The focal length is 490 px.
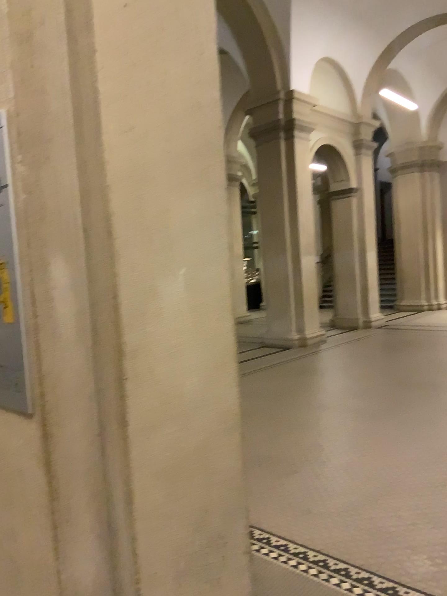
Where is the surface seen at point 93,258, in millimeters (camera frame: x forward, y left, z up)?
(1543, 404, 103)

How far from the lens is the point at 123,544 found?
155cm

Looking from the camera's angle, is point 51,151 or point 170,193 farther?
point 170,193

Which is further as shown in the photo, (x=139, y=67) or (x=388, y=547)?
(x=388, y=547)

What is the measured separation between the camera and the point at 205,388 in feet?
5.75

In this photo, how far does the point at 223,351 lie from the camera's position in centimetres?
183

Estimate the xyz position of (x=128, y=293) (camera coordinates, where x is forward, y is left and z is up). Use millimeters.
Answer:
(1511, 289, -6)

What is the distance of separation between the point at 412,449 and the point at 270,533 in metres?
1.63

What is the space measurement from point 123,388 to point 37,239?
0.51 m

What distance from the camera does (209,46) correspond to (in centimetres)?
178

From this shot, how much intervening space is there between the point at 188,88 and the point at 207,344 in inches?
35.3

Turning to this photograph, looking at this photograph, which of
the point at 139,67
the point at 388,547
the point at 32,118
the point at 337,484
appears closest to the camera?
the point at 32,118

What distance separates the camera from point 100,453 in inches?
63.0

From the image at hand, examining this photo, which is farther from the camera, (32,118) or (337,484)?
(337,484)

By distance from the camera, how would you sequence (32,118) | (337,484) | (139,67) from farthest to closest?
(337,484) → (139,67) → (32,118)

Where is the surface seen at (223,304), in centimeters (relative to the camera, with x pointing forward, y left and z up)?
(184, 0, -5)

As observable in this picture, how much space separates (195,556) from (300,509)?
159 centimetres

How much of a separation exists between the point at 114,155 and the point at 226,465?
115 centimetres

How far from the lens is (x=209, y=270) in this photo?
5.82 ft

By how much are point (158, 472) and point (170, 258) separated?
69 cm

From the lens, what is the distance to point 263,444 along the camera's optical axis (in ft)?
13.8

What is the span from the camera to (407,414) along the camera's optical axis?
468 centimetres

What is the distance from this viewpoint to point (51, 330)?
148cm
